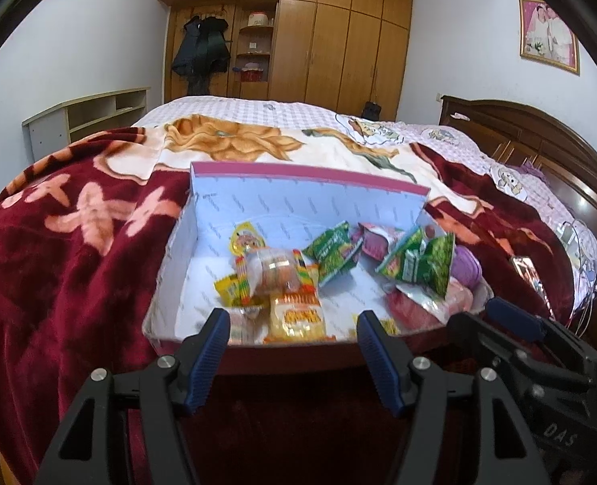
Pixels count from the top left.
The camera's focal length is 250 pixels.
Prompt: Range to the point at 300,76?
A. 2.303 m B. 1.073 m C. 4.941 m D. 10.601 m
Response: A

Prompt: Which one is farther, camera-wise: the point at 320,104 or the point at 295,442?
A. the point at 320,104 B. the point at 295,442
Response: A

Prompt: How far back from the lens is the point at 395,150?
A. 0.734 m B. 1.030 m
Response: A

